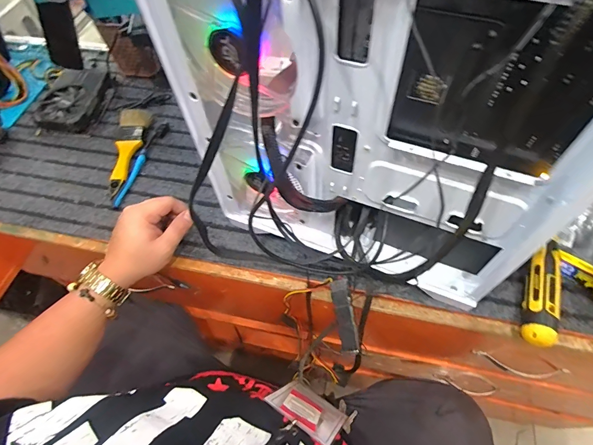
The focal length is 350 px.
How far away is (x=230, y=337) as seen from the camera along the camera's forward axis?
0.928 m

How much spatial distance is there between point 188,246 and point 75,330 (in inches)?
6.85

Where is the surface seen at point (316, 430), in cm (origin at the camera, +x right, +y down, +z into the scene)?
(2.5, 25.7, 43.6)

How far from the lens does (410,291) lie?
0.470 m

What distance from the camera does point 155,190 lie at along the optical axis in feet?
1.900

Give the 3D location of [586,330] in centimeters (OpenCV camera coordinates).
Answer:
(35.7, 13.3, 43.3)

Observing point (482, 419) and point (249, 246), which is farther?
point (482, 419)

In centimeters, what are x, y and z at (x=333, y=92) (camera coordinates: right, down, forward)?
(3.0, -10.8, 29.2)

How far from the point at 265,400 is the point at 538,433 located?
101.1 cm

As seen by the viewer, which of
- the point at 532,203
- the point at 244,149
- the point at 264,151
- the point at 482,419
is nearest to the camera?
the point at 532,203

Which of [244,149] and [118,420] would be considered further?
[244,149]

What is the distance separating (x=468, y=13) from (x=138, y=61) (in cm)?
68.1

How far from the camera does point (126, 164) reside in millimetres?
606

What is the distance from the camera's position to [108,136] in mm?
662

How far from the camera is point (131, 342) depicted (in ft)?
2.021

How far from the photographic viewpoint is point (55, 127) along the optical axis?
653 mm

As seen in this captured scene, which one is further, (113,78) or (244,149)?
(113,78)

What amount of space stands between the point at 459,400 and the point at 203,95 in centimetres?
60.5

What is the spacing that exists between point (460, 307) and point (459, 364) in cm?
22.8

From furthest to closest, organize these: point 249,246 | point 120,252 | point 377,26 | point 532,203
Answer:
point 249,246
point 120,252
point 532,203
point 377,26

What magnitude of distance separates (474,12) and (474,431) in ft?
2.003

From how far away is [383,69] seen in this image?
0.838ft

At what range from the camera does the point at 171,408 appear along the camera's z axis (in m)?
0.386
